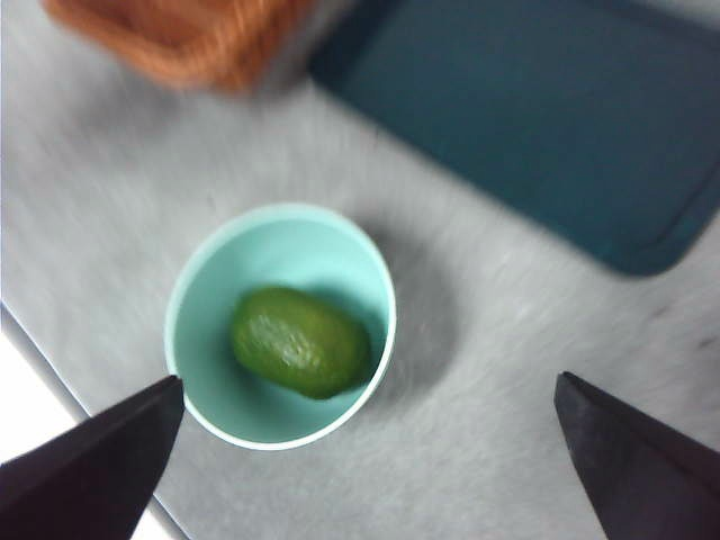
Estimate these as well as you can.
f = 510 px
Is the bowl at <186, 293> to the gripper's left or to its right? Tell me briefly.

For the bowl at <186, 293>, it's left.

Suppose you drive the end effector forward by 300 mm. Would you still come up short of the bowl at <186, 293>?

No

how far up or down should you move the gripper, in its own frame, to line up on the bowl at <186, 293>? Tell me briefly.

Move 34 mm down.

